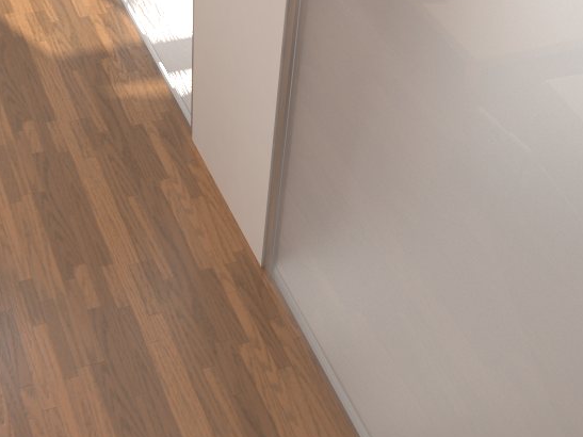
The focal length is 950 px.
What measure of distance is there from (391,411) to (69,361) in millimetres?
1002

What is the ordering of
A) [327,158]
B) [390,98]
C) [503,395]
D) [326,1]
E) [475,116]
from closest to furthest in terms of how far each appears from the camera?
[475,116] < [503,395] < [390,98] < [326,1] < [327,158]

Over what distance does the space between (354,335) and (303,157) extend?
515 mm

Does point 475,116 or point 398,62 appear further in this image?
point 398,62

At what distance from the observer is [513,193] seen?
1.75m

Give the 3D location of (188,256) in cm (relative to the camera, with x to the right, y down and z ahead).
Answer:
(-35, 13, 320)

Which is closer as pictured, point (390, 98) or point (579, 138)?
point (579, 138)

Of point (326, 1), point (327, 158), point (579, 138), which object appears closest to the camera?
point (579, 138)

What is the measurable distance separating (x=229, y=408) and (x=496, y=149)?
1348 mm

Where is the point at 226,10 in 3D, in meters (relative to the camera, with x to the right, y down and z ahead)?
(-0.20, -0.65, 2.92)

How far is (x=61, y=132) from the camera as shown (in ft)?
11.8

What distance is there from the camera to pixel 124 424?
8.90 ft

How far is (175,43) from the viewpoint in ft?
11.9

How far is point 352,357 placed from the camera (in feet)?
8.76

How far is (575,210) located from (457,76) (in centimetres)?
38

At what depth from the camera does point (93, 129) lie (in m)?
3.63

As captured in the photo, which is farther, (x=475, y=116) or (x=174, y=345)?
(x=174, y=345)

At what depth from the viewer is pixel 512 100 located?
1.69 meters

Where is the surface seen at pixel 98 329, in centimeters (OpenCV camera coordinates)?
(-61, 35, 294)

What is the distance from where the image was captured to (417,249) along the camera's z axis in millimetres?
2156

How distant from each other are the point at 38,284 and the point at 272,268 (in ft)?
2.53

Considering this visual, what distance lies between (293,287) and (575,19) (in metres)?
1.65

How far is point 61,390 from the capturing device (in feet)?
9.10
